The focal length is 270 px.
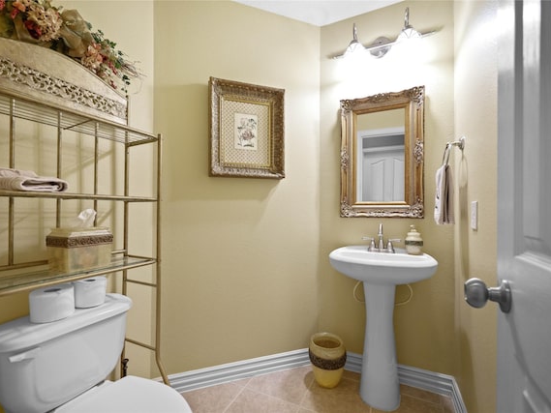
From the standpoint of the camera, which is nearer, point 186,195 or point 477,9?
point 477,9

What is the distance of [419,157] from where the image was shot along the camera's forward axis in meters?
1.65

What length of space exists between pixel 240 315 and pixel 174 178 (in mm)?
971

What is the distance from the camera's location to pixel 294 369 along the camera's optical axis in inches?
71.8

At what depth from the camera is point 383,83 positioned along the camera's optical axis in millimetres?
1761

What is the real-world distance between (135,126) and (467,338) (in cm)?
205

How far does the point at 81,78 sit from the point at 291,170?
123 cm

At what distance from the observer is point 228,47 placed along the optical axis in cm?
171

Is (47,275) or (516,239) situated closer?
(516,239)

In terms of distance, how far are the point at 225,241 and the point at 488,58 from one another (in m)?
1.55

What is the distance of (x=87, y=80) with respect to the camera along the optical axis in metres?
1.17

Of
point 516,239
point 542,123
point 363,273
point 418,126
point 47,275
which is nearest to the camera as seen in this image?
point 542,123

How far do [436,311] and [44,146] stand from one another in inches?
88.9

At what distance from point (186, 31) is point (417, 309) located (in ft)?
7.33

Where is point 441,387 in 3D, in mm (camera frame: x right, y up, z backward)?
(992, -1085, -1593)

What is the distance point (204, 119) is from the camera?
1.65m

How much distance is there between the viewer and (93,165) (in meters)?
1.33

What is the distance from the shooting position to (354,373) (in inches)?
70.5

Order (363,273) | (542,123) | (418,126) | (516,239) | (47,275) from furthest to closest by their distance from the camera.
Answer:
(418,126), (363,273), (47,275), (516,239), (542,123)

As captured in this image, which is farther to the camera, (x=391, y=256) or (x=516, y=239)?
(x=391, y=256)

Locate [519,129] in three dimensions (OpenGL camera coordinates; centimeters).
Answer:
(45, 14, -49)

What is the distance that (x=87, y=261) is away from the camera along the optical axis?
108 centimetres

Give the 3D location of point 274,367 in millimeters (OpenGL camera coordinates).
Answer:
(-6, -1084, -1796)
